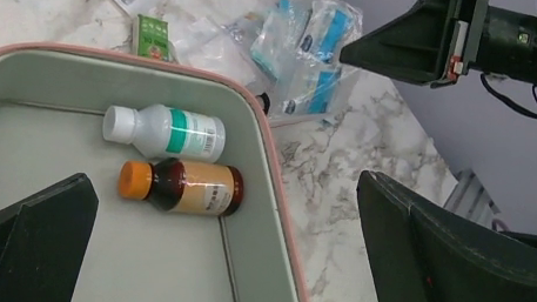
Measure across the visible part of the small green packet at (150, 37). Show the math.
True span ≈ 3.5 cm
Edge pixels: (132, 33), (168, 41)
Apparent span = √((168 − 132)² + (41 − 33)²) = 37 px
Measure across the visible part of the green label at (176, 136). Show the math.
True span ≈ 3.6 cm
Edge pixels: (175, 153), (179, 111)
Apparent span = √((179 − 175)² + (153 − 111)²) = 42 px
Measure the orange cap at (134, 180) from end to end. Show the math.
True span ≈ 2.8 cm
Edge pixels: (133, 197), (137, 161)
Apparent span = √((137 − 133)² + (197 − 161)²) = 36 px
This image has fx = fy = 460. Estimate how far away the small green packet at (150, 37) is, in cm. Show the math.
Distance = focal length × true span / apparent span = 460 × 3.5 / 37 = 43.5 cm
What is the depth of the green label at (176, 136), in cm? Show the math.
Distance = focal length × true span / apparent span = 460 × 3.6 / 42 = 39.4 cm
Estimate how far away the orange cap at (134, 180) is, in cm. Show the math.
Distance = focal length × true span / apparent span = 460 × 2.8 / 36 = 35.8 cm
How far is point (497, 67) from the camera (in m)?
0.394
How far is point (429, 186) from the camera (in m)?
0.699
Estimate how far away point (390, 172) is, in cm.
64.9
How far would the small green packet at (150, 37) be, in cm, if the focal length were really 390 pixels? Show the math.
Distance = focal length × true span / apparent span = 390 × 3.5 / 37 = 36.9 cm
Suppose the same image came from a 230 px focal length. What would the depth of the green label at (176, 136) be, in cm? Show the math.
Distance = focal length × true span / apparent span = 230 × 3.6 / 42 = 19.7 cm
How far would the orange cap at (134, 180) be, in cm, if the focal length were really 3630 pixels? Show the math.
Distance = focal length × true span / apparent span = 3630 × 2.8 / 36 = 282.3 cm
